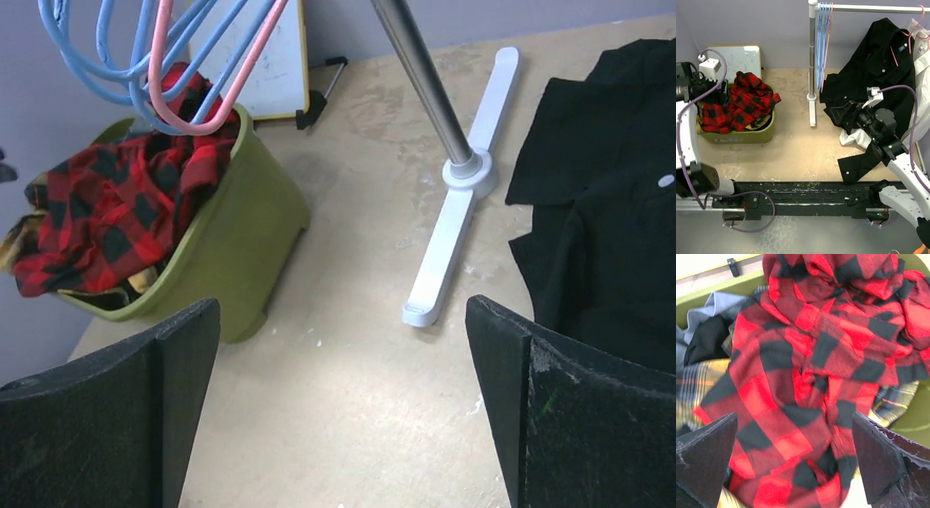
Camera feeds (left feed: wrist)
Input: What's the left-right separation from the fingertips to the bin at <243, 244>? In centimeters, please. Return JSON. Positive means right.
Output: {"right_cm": -11.2}
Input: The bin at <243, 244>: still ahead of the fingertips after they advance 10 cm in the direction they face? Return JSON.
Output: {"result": true}
